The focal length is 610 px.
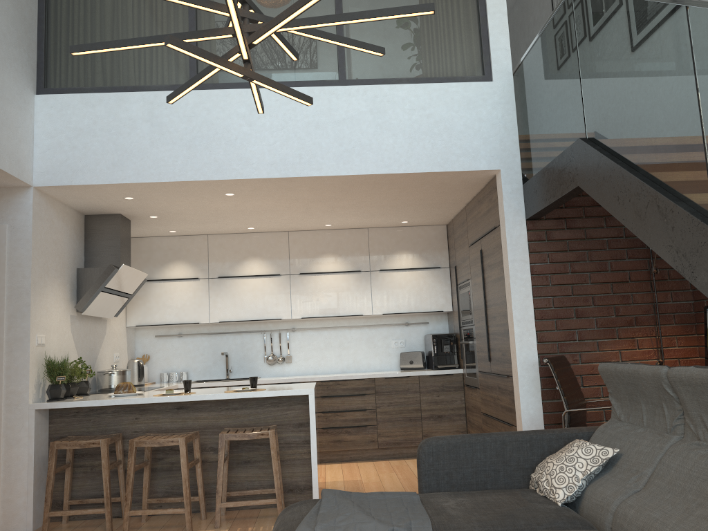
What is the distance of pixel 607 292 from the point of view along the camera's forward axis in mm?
4541

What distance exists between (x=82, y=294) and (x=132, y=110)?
5.39ft

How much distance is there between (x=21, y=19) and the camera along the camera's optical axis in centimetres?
439

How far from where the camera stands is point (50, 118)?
4.53 m

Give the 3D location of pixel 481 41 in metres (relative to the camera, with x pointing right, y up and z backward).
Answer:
(1.00, 1.75, -4.80)

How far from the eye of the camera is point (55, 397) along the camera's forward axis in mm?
4424

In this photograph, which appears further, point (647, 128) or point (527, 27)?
point (527, 27)

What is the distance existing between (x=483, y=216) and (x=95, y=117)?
3.15 metres

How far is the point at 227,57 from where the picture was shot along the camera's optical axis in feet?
6.64

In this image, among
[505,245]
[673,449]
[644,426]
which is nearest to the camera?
[673,449]

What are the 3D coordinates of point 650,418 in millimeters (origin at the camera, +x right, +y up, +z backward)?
(1319, -680, -2724)

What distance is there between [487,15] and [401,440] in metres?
3.97

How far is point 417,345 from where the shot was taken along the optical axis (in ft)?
22.4

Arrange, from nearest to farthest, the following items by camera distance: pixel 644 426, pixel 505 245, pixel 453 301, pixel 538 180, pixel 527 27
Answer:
pixel 644 426, pixel 538 180, pixel 505 245, pixel 453 301, pixel 527 27

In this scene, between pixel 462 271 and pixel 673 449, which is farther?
pixel 462 271

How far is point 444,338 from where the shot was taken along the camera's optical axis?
6382mm

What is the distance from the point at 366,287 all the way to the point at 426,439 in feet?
11.6

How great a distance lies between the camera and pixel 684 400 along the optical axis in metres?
2.42

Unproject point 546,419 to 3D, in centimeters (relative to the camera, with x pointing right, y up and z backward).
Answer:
(138, -110, -440)

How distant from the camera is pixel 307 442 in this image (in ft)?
14.8

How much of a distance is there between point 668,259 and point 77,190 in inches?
157

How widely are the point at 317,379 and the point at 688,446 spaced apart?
4146mm

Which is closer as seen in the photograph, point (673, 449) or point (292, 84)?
point (673, 449)
